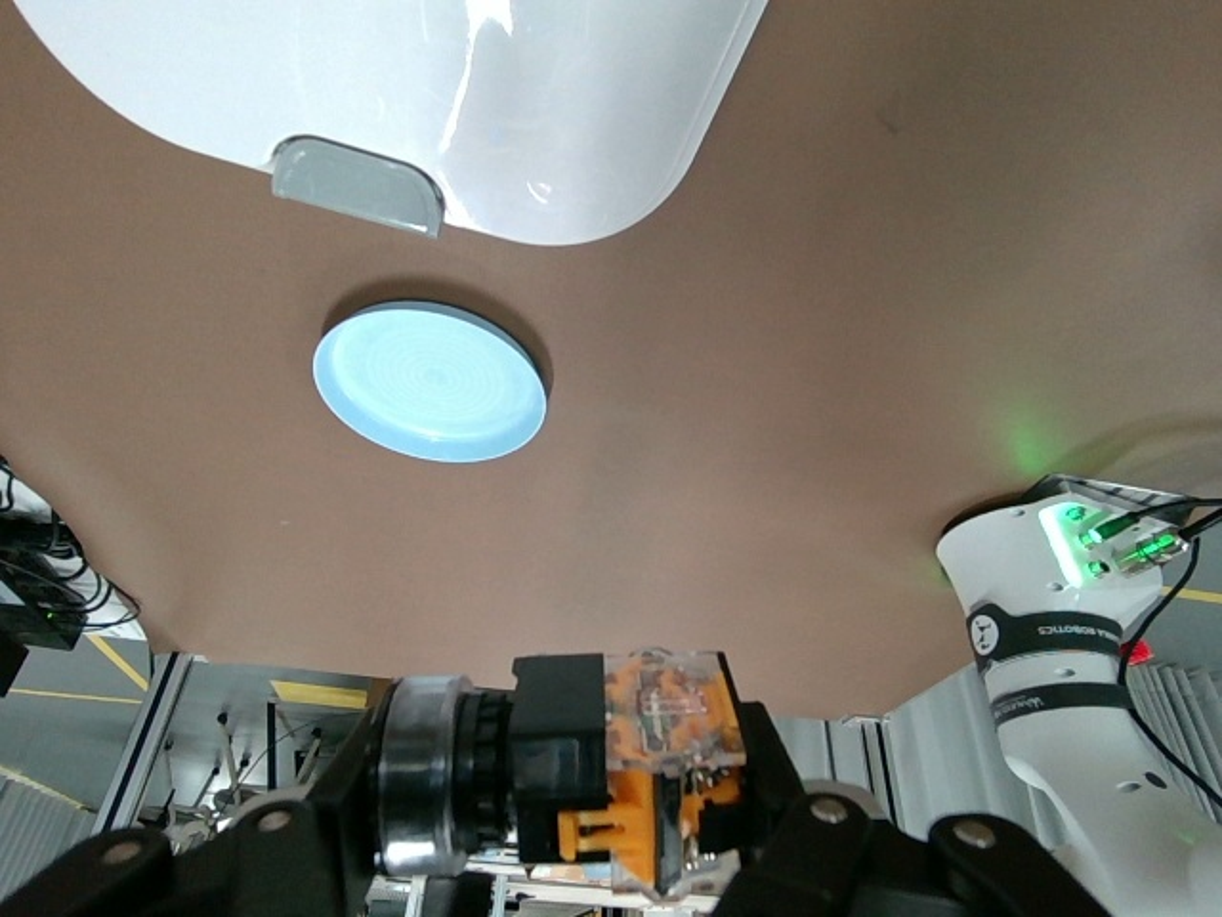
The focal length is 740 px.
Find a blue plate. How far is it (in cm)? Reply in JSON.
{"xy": [430, 383], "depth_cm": 61.9}
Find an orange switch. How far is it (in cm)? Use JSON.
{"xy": [638, 767], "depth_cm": 12.0}
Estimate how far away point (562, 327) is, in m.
0.564
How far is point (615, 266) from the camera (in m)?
0.515
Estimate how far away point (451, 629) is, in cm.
105.9
